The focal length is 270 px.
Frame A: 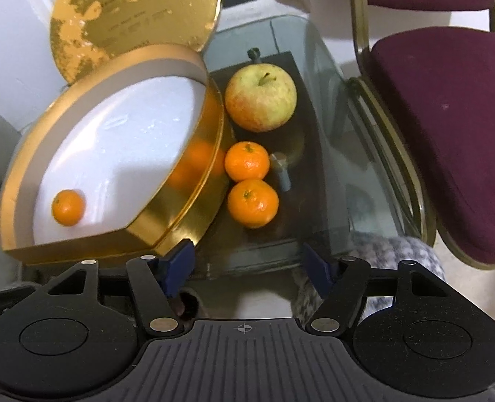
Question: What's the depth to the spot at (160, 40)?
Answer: approximately 39.3 cm

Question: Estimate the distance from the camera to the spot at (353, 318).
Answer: approximately 6.3 cm

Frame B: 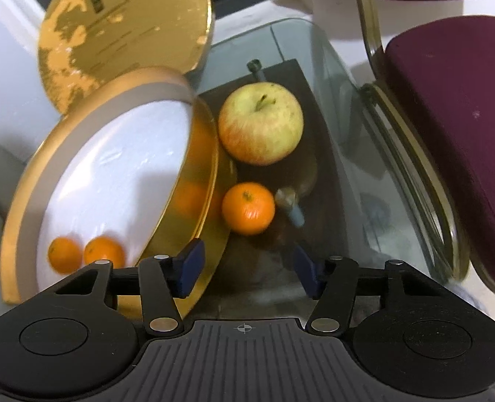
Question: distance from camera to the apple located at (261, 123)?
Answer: approximately 22.1 cm

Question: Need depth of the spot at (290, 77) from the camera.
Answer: approximately 36.5 cm

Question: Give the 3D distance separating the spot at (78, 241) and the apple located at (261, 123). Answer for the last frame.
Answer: approximately 27.4 cm

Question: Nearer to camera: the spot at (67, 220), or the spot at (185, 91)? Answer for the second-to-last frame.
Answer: the spot at (67, 220)

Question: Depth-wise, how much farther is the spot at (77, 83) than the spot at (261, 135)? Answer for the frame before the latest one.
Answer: approximately 6.3 cm

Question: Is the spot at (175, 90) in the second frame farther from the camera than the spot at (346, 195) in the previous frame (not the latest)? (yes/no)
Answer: yes

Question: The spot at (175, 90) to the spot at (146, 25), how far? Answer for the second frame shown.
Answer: approximately 14.6 cm

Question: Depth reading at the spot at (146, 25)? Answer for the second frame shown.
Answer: approximately 34.6 cm

